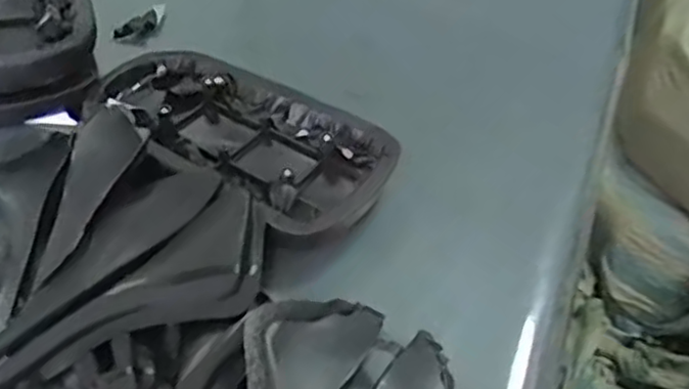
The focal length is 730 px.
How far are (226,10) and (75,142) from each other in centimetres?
84.9

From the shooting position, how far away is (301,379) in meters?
0.481

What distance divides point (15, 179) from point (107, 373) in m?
0.235

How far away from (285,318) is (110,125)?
0.781 feet

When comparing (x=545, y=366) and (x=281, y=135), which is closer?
(x=281, y=135)

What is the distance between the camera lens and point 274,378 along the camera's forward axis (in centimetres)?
46.8

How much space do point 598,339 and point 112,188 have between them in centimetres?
125.2

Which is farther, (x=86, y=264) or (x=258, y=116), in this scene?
(x=258, y=116)

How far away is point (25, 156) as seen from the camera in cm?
63.2

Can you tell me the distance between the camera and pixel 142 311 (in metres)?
0.493

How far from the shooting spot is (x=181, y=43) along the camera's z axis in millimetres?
1404

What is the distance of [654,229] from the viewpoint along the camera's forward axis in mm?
1517

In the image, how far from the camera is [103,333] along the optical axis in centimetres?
47.6

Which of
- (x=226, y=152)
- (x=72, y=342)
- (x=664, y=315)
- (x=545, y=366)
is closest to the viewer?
(x=72, y=342)

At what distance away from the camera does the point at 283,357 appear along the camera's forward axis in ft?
1.582

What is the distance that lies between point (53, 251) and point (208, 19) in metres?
0.947

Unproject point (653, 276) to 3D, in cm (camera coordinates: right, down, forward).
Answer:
(65.5, 17.4, 154.7)

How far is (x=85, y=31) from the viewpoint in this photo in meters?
0.661

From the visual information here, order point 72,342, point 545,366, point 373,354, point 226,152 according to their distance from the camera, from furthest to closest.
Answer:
1. point 545,366
2. point 226,152
3. point 373,354
4. point 72,342

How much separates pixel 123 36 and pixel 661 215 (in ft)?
3.863

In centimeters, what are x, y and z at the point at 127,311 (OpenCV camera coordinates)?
(-14.5, 7.8, 48.8)

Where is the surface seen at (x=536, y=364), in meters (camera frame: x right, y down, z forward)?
(0.346, 0.308, 1.320)

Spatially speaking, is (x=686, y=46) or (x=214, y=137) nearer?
(x=214, y=137)
